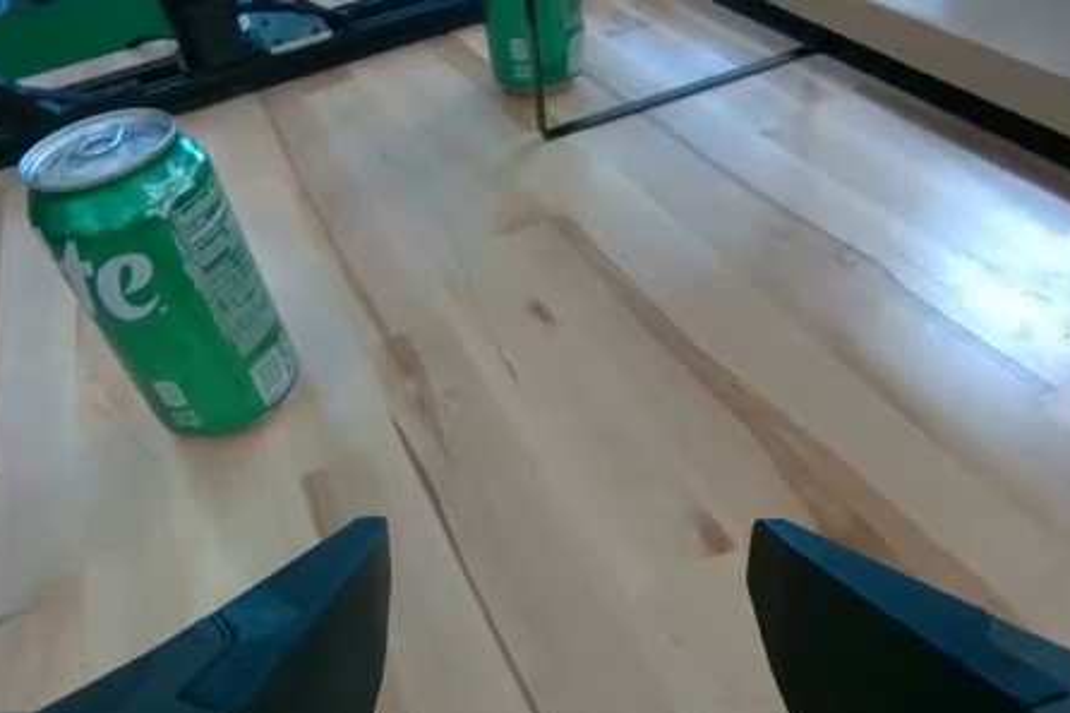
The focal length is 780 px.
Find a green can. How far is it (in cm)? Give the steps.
Location: (164, 274)
Edges: (84, 117), (241, 431)
Span in pixels = √((241 - 84)² + (431 - 117)²) = 351 px
Real span ≈ 12.9 cm
Distance = focal length · real span / span in pixels = 780 · 12.9 / 351 = 28.7 cm
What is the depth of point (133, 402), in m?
0.36
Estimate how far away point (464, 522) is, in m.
0.29
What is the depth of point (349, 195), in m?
0.47
